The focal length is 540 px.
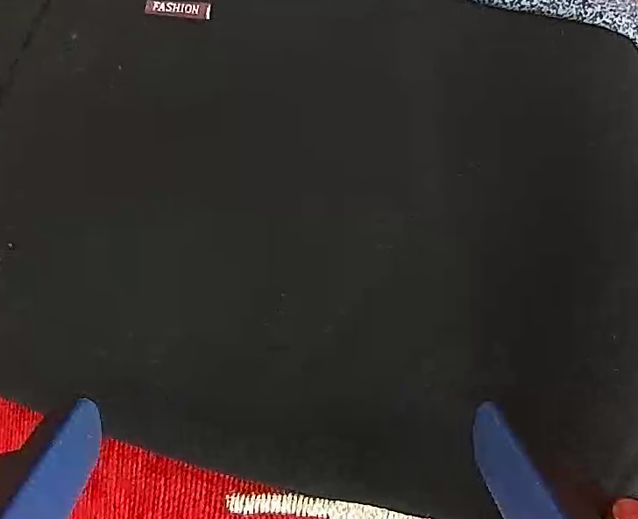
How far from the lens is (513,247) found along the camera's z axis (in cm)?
15.7

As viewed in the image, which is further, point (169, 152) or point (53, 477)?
point (169, 152)

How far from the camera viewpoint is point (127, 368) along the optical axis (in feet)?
0.47

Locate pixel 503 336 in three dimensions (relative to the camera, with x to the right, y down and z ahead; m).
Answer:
(0.054, 0.022, 0.152)

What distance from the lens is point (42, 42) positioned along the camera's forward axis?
0.527 feet

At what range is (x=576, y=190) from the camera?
161mm

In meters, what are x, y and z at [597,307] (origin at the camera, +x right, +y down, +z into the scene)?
(0.087, 0.015, 0.154)

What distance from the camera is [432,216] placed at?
15.7 cm

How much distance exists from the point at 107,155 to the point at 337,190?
0.231 ft

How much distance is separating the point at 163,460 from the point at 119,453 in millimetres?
15

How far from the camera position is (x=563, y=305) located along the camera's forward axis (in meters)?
0.15

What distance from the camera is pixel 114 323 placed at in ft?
0.48

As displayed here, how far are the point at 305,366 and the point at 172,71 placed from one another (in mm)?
98

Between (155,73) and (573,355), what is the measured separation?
0.512ft

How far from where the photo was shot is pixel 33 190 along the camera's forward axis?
151mm

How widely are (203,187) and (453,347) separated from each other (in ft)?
0.28

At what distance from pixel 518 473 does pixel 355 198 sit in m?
0.09

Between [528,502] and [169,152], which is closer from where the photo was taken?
[528,502]

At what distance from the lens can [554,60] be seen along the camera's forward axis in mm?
164

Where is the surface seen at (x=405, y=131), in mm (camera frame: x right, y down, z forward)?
(26, -38, 160)

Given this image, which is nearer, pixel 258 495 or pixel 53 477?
pixel 53 477
